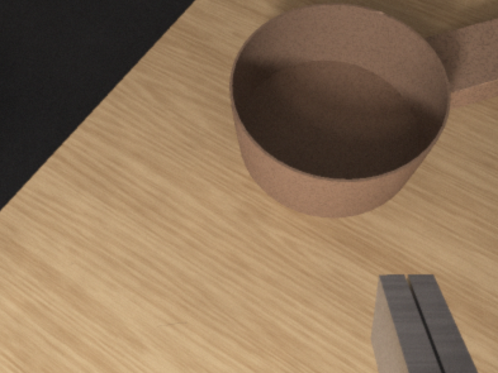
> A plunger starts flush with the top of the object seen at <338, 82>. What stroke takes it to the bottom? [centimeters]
6.5 centimeters
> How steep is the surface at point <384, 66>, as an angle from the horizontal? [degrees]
87°
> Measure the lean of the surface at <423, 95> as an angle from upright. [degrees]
2°
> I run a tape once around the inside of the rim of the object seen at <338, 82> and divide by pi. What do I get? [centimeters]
15.4 centimeters
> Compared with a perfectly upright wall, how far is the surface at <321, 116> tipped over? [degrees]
90°
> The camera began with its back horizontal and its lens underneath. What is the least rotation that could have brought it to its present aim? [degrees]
24°
